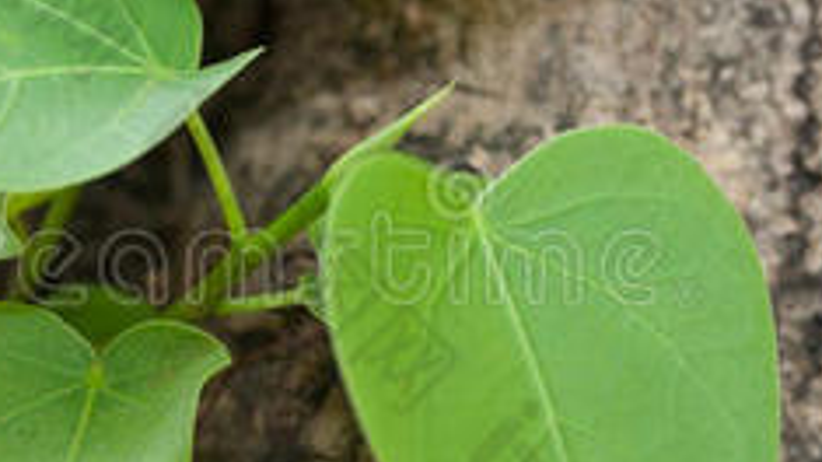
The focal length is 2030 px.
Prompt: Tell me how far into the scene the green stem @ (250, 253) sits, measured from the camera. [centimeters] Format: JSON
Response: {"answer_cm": 23}

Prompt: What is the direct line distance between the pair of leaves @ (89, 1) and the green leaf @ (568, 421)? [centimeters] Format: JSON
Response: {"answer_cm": 7}

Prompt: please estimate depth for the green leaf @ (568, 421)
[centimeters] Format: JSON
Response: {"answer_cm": 20}

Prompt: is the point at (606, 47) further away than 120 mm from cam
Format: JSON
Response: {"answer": true}

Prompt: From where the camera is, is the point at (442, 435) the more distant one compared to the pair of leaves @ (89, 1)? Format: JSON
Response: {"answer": false}

